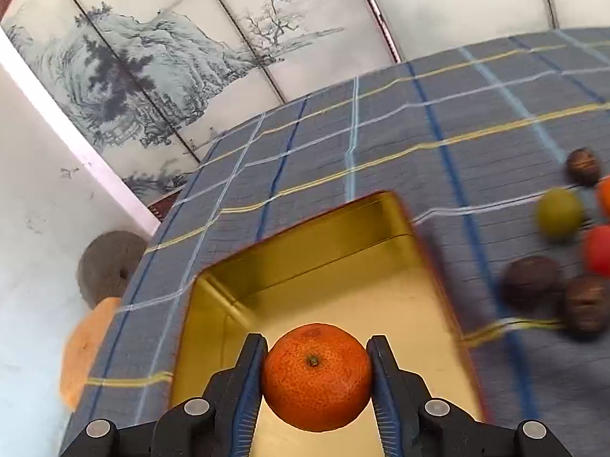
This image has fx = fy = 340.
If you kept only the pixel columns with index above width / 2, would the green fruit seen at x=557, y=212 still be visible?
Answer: yes
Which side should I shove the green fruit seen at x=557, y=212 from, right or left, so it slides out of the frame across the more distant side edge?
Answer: right
